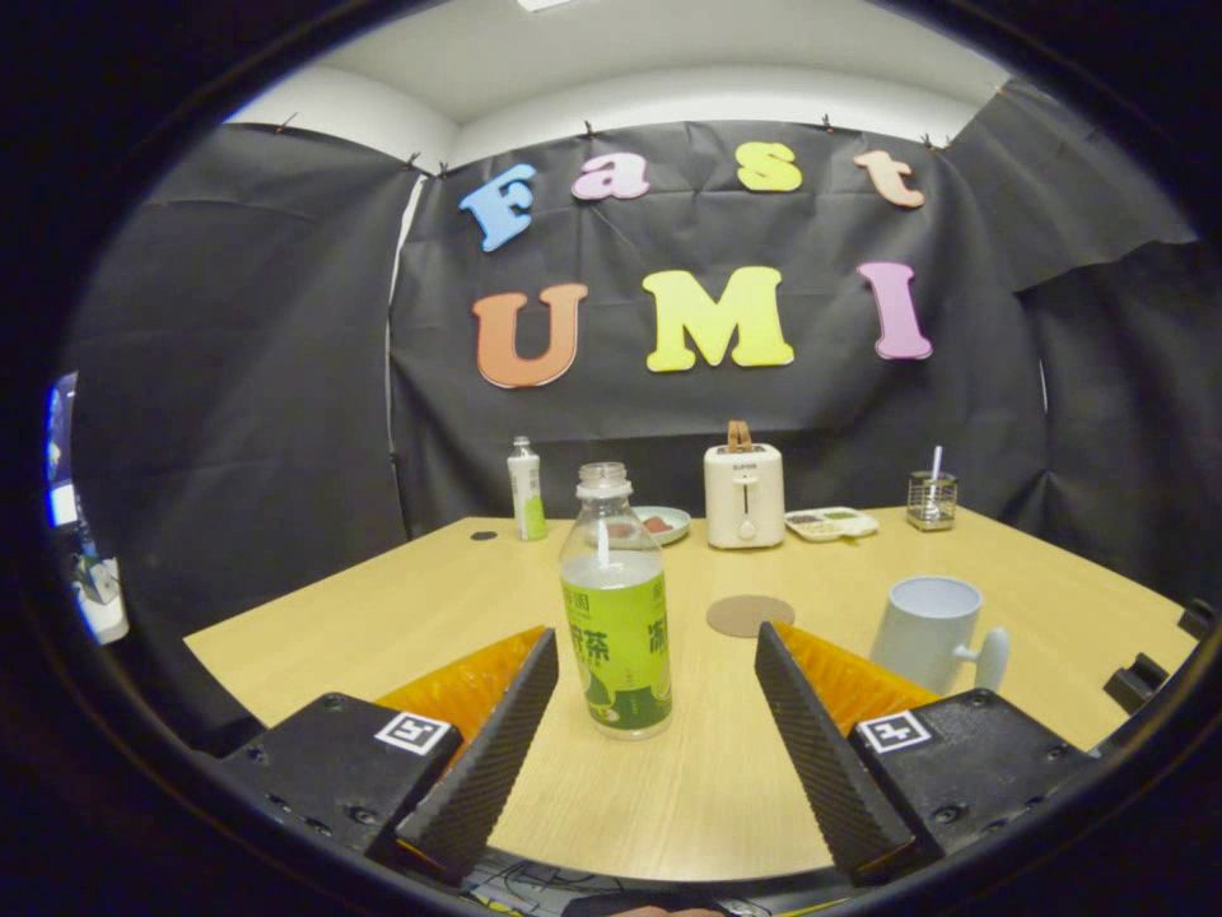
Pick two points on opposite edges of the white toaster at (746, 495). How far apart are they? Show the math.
Actual size ~ 12.1 cm
Edge pixels: (705, 497), (782, 494)
Size in the image = sqrt((782 - 705)**2 + (497 - 494)**2) = 77 px
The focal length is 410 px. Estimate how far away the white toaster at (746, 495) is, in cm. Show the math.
Depth = focal length * actual size / size in the image = 410 * 12.1 / 77 = 64.4 cm
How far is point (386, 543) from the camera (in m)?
0.883
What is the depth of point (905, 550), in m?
0.521
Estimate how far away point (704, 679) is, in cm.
28.5
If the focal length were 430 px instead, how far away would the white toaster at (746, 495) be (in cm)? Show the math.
Depth = focal length * actual size / size in the image = 430 * 12.1 / 77 = 67.6 cm
